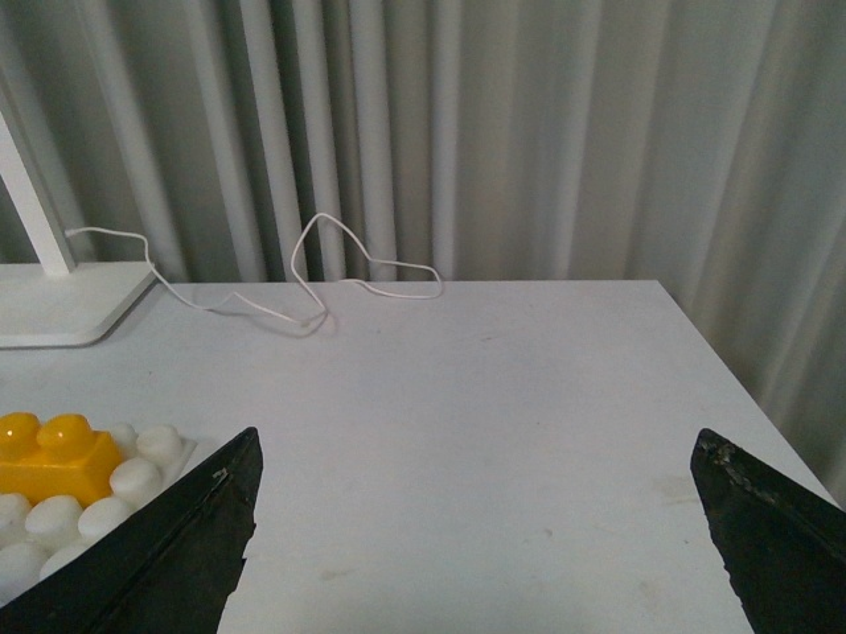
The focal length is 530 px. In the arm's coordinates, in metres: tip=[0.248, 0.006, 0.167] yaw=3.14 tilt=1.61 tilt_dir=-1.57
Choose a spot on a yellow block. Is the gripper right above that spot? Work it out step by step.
Yellow block: pixel (50, 458)
Going straight down, the gripper lands: below the image
Error right in the image ≈ -0.225 m
Error up in the image ≈ 0.148 m
Image right, in the arm's axes = (cos(yaw), sin(yaw)) = (cos(3.14), sin(3.14)) = (-1.000, 0.002)
Image up, in the arm's axes = (-sin(yaw), cos(yaw)) = (-0.002, -1.000)
Move = error right * image right + error up * image up = -0.225 * (-1.000, 0.002) + 0.148 * (-0.002, -1.000) = (0.225, -0.148) m
New position = tip + move = (0.248, 0.006) + (0.225, -0.148) = (0.473, -0.142) m
Distance to move = sqrt(0.225^2 + (-0.148)^2) = 0.269 m
Lined up (within 0.02 m)? 0.269 >= 0.02, so no
